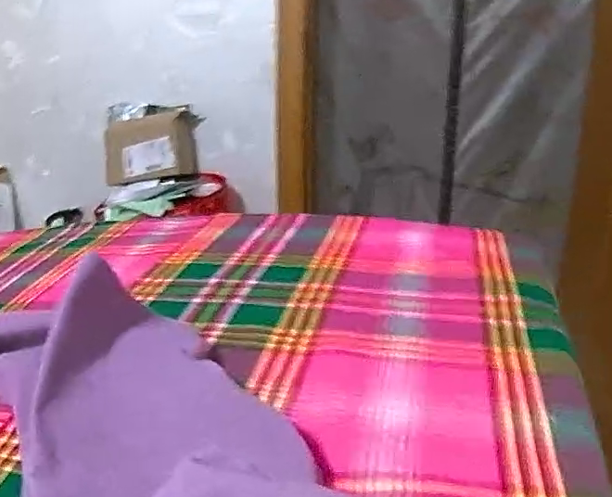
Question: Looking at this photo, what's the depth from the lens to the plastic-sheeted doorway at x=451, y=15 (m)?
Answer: That's 1.515 m.

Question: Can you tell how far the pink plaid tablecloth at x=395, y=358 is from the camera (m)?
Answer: It's roughly 0.350 m from the lens.

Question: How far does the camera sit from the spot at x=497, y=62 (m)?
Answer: Around 1.546 m.

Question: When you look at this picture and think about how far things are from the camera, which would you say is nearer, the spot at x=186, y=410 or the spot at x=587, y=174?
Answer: The spot at x=186, y=410 is in front.

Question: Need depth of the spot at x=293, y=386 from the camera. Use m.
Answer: About 0.327 m.

